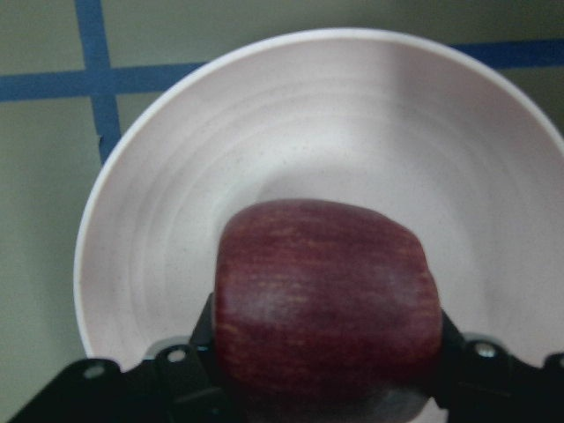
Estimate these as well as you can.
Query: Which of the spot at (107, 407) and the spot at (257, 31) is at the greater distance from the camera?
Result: spot at (257, 31)
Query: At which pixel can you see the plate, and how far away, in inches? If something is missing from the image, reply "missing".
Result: (149, 219), 6 inches
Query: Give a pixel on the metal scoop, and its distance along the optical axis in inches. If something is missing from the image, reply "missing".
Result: missing
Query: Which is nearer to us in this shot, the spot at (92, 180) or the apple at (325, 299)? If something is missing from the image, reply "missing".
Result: apple at (325, 299)
